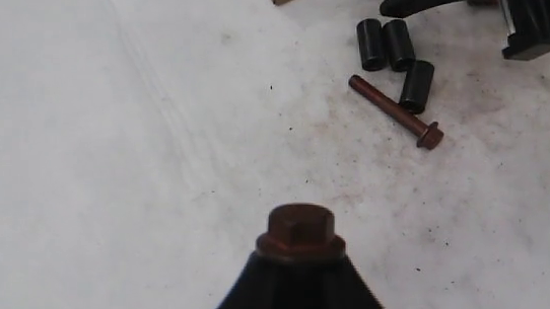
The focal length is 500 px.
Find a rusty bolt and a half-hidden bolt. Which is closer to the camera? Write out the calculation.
Rusty bolt: at (300, 234), depth ≈ 10.3 cm
Half-hidden bolt: at (428, 135), depth ≈ 31.7 cm
Compare the depths: 10.3 < 31.7
Closer: rusty bolt
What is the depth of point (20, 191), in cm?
32.2
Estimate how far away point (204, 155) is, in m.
0.331
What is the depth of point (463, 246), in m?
0.301
